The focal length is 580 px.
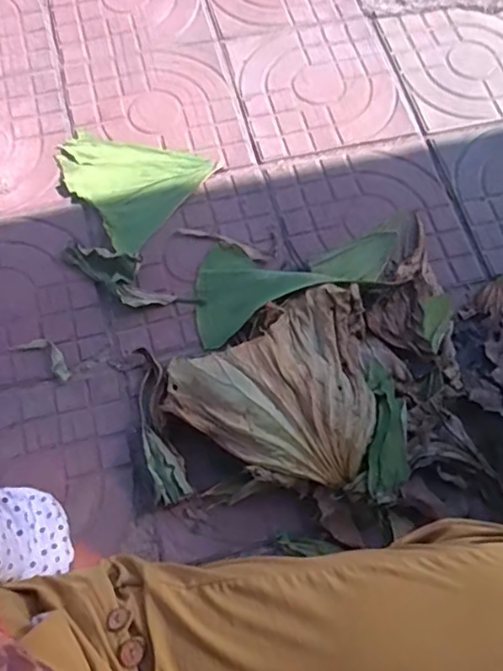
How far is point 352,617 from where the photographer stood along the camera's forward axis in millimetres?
336

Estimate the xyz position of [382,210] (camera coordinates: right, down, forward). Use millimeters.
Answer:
(226, -215, 1019)

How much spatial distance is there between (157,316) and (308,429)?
320 mm

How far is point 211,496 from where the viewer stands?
0.800 meters

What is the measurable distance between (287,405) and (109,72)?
2.536 ft

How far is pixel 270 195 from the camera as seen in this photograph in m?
1.032

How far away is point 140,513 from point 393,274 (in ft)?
1.767

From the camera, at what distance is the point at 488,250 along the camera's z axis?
3.307 feet

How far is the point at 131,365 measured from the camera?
2.892 ft

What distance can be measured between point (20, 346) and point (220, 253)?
34.7 cm

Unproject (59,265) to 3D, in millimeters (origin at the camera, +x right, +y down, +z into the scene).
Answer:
(-312, -111, 944)

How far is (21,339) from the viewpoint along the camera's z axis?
0.900 metres

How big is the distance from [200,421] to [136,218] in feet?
1.318

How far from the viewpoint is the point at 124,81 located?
1126 millimetres

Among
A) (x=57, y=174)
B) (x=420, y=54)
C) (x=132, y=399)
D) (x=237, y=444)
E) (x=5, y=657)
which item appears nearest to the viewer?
(x=5, y=657)

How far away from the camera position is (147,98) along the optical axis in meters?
1.112

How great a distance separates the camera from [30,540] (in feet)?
1.516

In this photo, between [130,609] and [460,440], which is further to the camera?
[460,440]

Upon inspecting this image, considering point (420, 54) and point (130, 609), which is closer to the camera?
point (130, 609)

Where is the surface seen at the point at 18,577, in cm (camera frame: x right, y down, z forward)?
(-18.3, 19.1, 44.6)

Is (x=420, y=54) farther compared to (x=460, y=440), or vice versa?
(x=420, y=54)

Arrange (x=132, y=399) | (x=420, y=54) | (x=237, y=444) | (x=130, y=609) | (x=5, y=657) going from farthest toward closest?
(x=420, y=54), (x=132, y=399), (x=237, y=444), (x=130, y=609), (x=5, y=657)

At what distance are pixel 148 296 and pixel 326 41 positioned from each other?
0.670 metres
